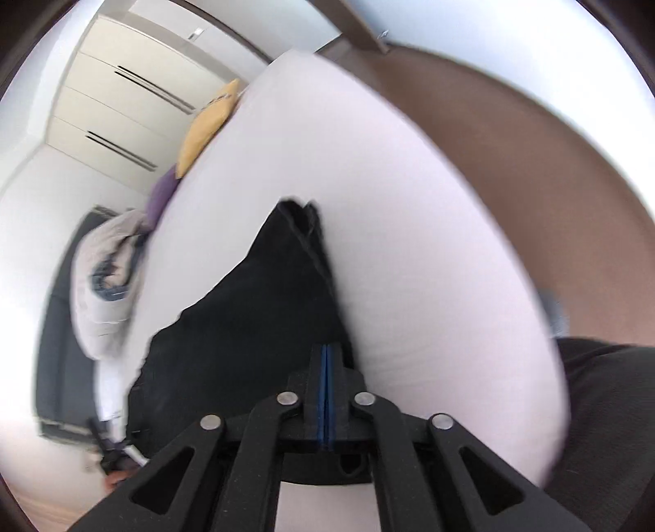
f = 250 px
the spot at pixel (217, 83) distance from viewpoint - 1.398 m.
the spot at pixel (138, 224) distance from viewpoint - 1.041 m.
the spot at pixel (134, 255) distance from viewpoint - 0.906 m.
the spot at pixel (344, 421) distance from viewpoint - 0.074 m.
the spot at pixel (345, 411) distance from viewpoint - 0.078 m.
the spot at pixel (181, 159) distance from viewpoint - 0.866 m.
